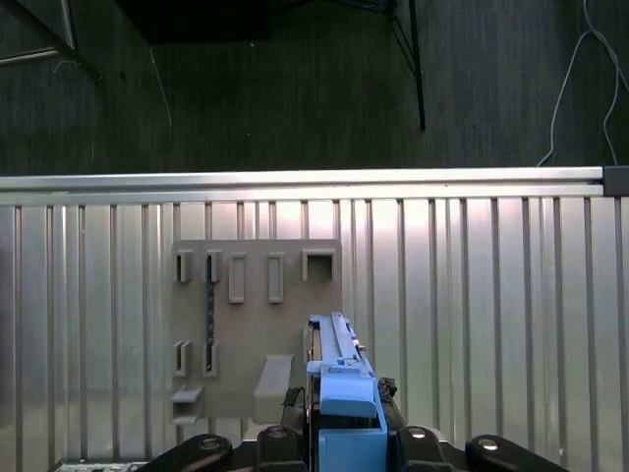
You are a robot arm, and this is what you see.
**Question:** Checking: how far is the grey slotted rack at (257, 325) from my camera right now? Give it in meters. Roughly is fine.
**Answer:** About 0.47 metres.

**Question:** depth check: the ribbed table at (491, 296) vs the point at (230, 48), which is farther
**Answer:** The point at (230, 48).

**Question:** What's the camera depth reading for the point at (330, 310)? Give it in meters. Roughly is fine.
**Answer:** About 0.47 metres.

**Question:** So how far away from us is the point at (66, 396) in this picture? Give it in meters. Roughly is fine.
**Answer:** About 0.47 metres.

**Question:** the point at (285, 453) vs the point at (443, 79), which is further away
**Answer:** The point at (443, 79).

